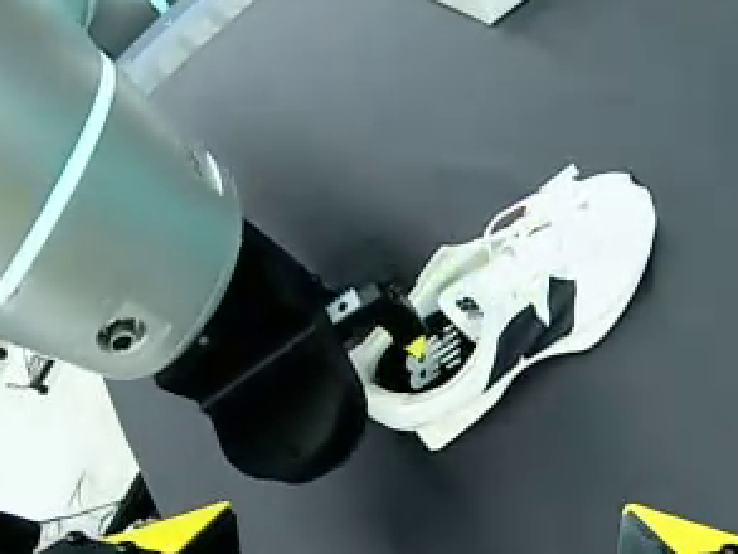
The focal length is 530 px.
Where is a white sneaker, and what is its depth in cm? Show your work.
Position in the image: (530, 293)
Edges: (467, 241), (546, 358)
Span in the image = √((546 - 467)² + (358 - 241)²) = 141 px
Actual span ≈ 11.1 cm
Depth = focal length × actual span / span in the image = 530 × 11.1 / 141 = 41.7 cm
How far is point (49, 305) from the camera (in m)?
0.12
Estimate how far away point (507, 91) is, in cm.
54.2
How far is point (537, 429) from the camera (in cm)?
41.9
